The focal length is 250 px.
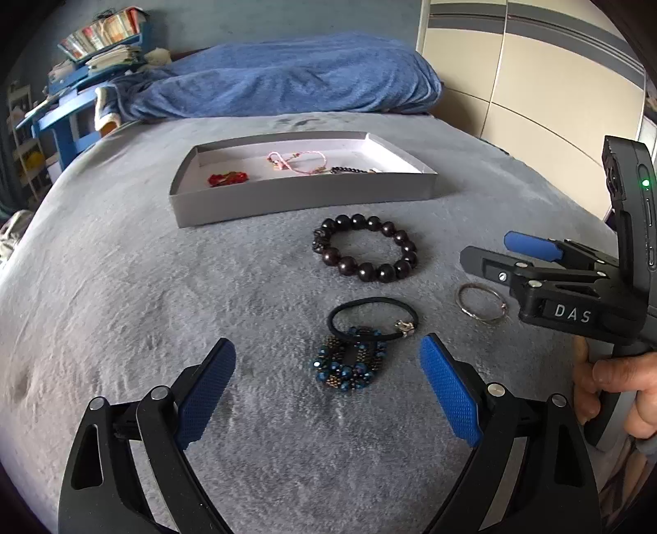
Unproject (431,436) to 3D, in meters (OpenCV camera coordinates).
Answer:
(0.055, 0.088, 0.106)

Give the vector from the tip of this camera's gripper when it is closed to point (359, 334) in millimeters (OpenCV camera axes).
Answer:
(19, 3, 17)

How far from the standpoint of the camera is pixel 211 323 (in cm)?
14.8

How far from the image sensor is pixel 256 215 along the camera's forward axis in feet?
0.766

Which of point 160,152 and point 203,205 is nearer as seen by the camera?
point 203,205

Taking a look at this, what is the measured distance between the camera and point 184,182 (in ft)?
0.803

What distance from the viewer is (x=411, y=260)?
7.72 inches

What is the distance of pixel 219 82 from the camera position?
0.667 m

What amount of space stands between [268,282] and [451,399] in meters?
0.139

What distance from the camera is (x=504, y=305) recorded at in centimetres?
17.3

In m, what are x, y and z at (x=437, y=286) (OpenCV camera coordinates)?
(0.087, 0.012, 0.188)

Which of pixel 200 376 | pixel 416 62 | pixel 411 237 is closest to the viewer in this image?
pixel 200 376

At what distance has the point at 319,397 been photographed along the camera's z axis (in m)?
0.122

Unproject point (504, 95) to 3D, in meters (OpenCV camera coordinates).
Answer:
(0.982, -0.988, 0.891)

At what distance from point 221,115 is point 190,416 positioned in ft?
3.071

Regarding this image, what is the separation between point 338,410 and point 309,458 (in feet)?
0.099

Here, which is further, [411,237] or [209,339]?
[411,237]

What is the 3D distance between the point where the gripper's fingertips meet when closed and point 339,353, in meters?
0.014

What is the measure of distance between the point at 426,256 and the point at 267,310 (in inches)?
5.62

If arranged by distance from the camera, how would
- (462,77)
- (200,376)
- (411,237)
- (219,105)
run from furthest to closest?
(462,77), (219,105), (411,237), (200,376)

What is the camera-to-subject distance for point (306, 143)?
14.64 inches

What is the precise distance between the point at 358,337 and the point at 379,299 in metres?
0.043

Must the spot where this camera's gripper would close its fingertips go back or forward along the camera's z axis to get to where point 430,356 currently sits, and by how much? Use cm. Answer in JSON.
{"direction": "back", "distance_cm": 3.0}

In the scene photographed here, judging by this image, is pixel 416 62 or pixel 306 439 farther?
pixel 416 62

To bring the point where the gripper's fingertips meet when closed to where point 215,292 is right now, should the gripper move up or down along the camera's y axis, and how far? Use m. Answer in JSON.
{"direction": "up", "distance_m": 0.020}

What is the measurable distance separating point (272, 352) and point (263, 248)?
0.304 ft

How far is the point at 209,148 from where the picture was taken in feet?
1.055
